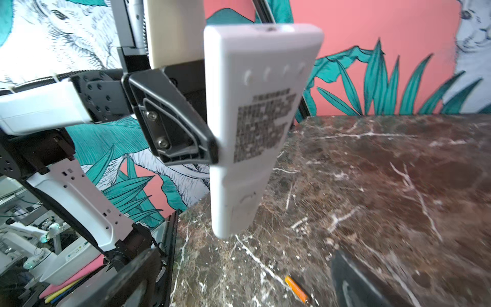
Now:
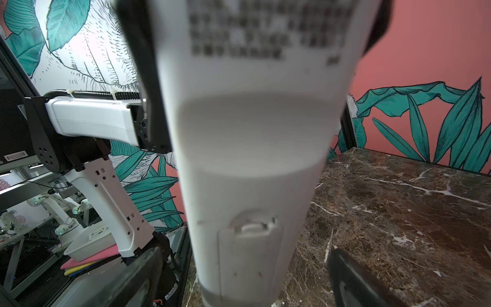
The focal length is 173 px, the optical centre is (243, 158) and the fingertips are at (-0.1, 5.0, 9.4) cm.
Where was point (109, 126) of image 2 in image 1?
[58, 109]
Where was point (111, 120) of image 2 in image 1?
[58, 102]
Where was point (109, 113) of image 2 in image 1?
[54, 96]
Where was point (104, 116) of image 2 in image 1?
[50, 101]
